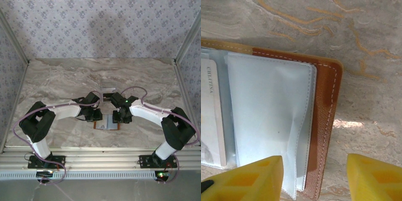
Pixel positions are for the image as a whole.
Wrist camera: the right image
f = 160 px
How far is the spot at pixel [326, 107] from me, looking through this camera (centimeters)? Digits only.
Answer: 10.1
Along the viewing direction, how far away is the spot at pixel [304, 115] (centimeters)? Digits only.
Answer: 10.3
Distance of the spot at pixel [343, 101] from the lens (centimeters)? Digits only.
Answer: 11.3
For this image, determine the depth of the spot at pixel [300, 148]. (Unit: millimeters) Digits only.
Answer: 112
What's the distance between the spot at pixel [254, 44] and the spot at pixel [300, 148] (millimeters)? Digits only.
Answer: 77
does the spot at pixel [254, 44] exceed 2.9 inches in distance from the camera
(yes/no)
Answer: yes
